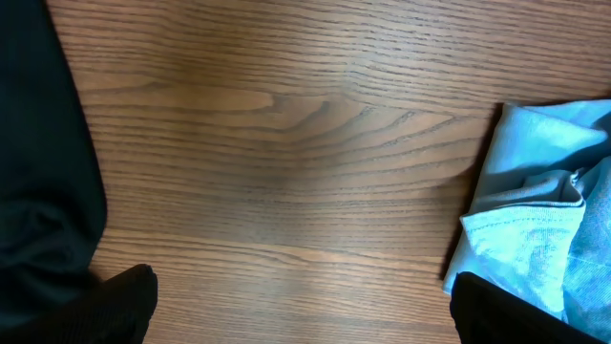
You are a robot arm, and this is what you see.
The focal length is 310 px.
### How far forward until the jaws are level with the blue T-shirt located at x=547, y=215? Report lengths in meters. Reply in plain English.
0.092 m from the fingertips.

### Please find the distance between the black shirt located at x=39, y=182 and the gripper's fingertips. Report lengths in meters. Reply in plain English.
Close to 0.236 m.

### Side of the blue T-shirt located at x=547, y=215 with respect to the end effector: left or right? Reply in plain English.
Should be right.

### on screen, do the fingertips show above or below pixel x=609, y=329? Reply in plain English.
The fingertips appear above pixel x=609, y=329 in the picture.

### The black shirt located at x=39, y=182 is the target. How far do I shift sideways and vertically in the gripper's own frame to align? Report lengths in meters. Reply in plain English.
In the gripper's own frame, pointing the fingers straight at the black shirt located at x=39, y=182 calls for a shift of 0.196 m left and 0.033 m down.

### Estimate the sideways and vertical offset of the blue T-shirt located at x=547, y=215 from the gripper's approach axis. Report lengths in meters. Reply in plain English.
Move the gripper 0.153 m right and 0.038 m down.

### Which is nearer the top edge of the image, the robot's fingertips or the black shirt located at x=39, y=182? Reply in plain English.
The black shirt located at x=39, y=182 is closer to the top edge than the robot's fingertips.

